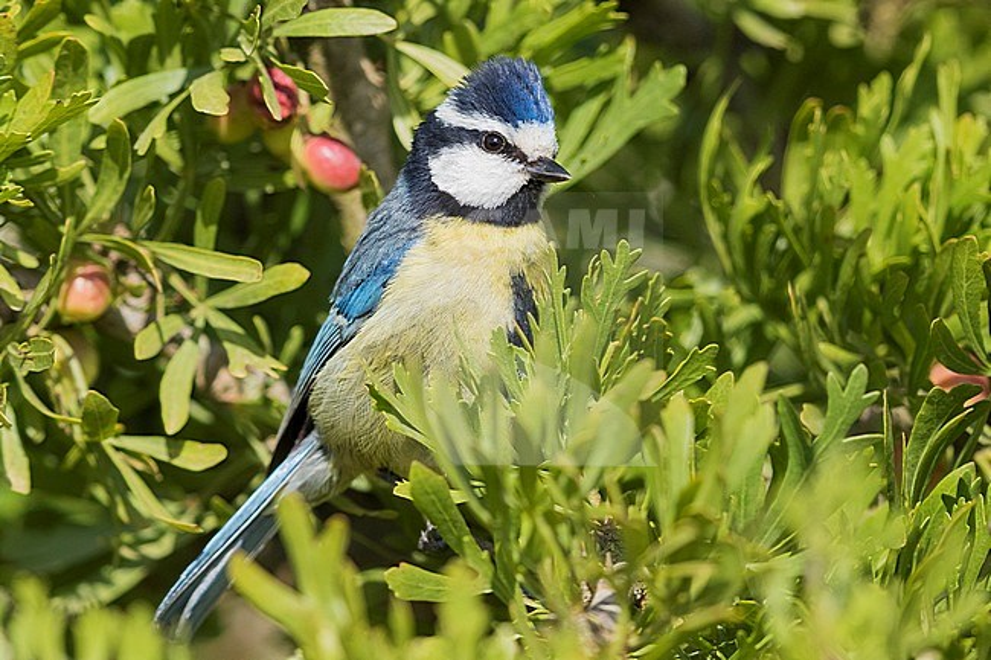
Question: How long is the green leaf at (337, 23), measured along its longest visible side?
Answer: approx. 2.0 cm

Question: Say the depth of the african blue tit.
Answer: approx. 35.1 cm

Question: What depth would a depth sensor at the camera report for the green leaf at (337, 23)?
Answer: approx. 31.0 cm

